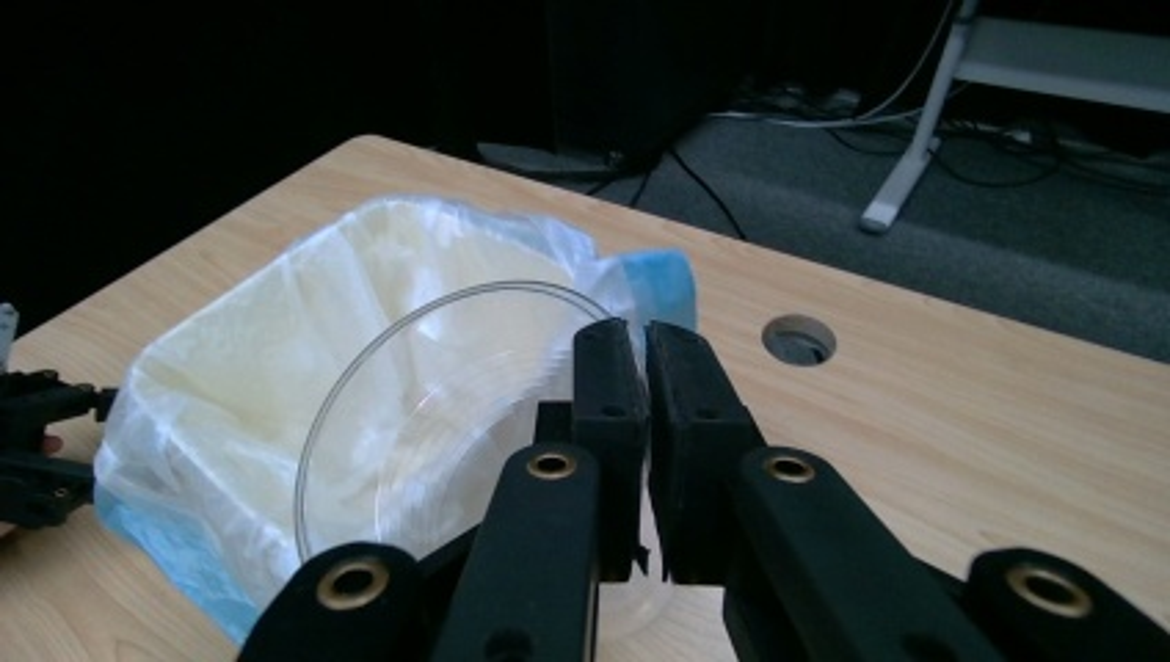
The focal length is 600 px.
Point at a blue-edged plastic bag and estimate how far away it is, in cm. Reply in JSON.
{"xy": [216, 489], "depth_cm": 20.5}
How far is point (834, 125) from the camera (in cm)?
183.3
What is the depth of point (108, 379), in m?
0.451
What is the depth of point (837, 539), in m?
0.058
